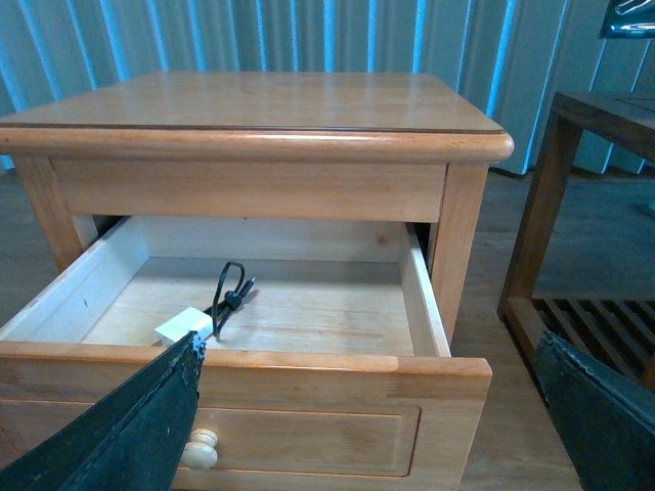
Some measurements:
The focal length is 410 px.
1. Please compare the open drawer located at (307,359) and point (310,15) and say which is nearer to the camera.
I'd say the open drawer located at (307,359).
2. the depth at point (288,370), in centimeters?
Maybe 24.6 cm.
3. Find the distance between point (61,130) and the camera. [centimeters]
About 36.0 cm.
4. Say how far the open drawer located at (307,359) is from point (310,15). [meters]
1.358 m
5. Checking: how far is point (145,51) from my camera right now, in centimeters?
About 137.0 cm.
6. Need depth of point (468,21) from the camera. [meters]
Estimated at 1.381 m.
